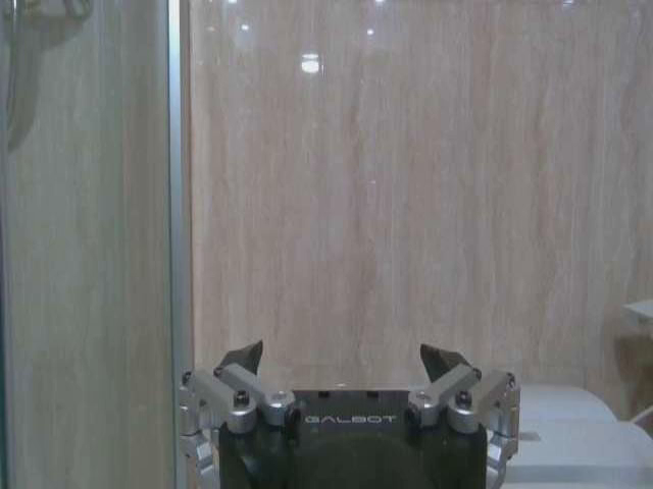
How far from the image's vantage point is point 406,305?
0.70 m

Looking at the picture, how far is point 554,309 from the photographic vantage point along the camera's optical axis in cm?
71.1

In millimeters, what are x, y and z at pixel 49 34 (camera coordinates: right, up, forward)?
(-558, 326, 648)

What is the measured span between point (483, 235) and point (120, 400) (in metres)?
0.79

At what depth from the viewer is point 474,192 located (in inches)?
27.80

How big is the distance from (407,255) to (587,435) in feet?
1.20

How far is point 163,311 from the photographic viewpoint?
2.162ft

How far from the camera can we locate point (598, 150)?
2.340ft

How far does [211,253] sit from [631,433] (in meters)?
0.76

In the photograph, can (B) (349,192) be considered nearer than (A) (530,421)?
No

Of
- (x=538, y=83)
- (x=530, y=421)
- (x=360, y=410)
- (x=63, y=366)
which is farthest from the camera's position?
(x=538, y=83)

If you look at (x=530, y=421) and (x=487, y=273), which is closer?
(x=530, y=421)

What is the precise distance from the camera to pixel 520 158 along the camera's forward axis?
709mm

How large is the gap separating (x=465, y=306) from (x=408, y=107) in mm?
346

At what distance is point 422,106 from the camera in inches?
27.90

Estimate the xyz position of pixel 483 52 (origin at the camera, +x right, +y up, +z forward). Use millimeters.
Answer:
(337, 329, 714)

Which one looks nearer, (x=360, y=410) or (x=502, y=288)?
(x=360, y=410)

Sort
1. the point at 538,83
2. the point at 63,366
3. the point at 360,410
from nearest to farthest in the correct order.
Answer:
the point at 360,410
the point at 63,366
the point at 538,83

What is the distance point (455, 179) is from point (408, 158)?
10.7 centimetres

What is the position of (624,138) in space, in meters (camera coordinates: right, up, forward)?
(0.651, 0.189, 0.716)

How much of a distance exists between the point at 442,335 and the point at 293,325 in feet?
1.05

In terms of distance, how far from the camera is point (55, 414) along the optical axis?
645 mm

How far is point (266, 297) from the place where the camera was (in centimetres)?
70.4
